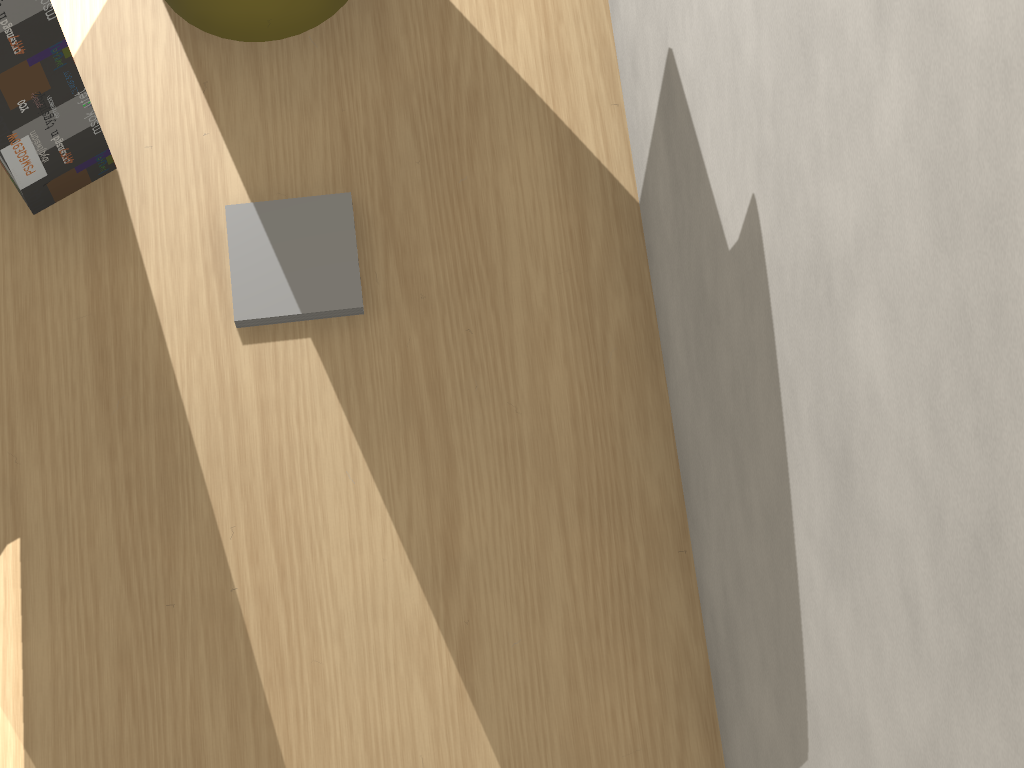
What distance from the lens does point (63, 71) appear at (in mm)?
621

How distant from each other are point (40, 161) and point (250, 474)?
13.7 cm

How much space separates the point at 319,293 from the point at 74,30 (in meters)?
0.15

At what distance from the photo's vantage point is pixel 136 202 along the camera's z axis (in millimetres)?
689

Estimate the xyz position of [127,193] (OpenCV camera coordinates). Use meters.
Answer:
(-0.146, -0.072, 0.690)

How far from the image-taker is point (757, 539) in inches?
20.34

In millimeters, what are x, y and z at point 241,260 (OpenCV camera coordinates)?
(-100, -46, 674)

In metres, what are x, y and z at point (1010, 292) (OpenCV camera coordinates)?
(0.077, -0.014, 0.282)

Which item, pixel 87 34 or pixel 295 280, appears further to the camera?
pixel 87 34

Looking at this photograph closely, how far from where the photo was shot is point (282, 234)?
67.8cm

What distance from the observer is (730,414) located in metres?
0.54

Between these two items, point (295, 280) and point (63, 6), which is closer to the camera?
point (295, 280)

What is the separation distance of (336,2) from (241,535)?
0.22 metres

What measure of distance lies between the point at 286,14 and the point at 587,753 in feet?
0.99

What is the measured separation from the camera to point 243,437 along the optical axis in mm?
657

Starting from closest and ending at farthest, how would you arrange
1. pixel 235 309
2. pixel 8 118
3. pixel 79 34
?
pixel 8 118, pixel 235 309, pixel 79 34

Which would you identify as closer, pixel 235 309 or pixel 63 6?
pixel 235 309

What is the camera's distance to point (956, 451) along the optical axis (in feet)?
1.04

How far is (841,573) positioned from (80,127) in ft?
1.18

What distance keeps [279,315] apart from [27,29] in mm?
138

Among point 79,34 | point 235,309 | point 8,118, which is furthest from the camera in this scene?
point 79,34

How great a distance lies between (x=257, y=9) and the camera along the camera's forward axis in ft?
2.27

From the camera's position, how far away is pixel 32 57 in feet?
1.98
